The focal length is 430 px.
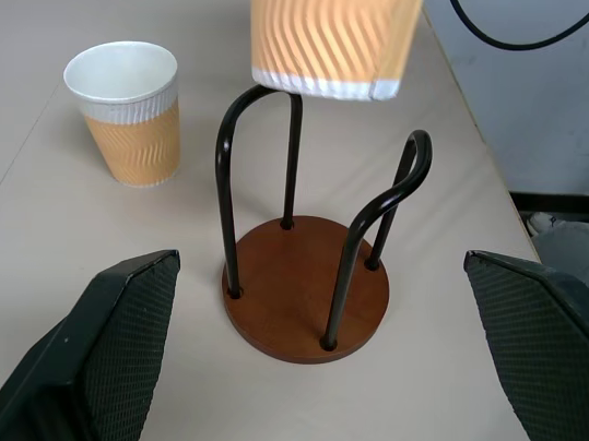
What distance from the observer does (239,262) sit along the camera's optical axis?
28.0cm

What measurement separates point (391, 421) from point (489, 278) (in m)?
0.169

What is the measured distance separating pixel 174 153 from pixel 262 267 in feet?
0.379

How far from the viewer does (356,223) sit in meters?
0.173

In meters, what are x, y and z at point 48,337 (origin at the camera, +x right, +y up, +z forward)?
(-0.038, -0.018, 0.065)

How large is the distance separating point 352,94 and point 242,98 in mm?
64

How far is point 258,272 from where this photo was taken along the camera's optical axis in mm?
276

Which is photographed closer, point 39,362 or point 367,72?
point 39,362

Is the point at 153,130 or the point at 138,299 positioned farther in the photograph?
the point at 153,130

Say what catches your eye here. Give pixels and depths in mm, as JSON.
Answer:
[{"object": "held cup", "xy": [339, 27], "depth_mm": 137}]

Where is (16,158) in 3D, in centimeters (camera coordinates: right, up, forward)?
(-22.1, 4.9, 33.4)

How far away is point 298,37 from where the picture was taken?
143 mm

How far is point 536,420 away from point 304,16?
12.5cm

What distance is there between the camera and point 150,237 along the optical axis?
0.971ft

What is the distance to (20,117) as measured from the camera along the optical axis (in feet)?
1.194

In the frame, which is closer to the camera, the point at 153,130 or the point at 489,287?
the point at 489,287

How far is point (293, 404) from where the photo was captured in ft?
0.771

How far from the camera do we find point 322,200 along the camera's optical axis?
0.330 m
